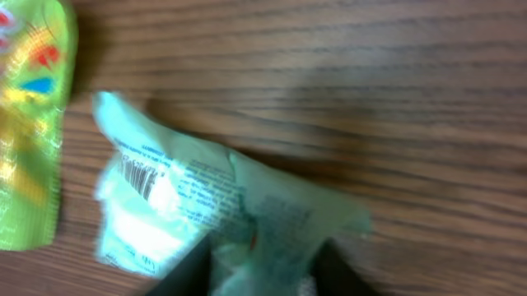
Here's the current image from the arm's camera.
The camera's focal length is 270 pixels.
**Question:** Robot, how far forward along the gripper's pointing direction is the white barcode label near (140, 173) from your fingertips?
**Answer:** 0.7 in

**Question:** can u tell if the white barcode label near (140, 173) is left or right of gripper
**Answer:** left

